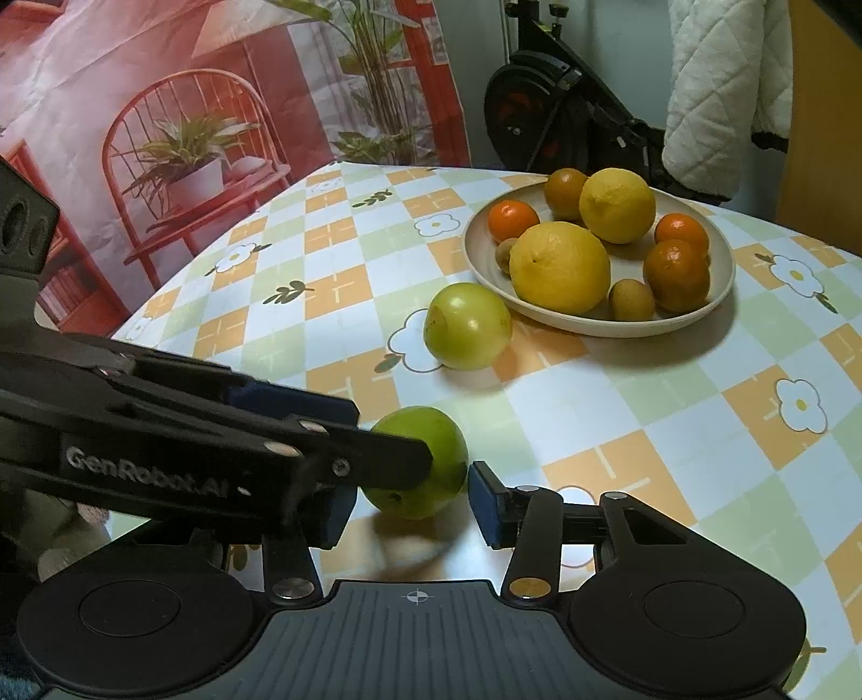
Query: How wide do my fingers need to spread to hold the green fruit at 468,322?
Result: approx. 44 mm
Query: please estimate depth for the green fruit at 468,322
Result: approx. 197 mm
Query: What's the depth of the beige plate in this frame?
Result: approx. 250 mm
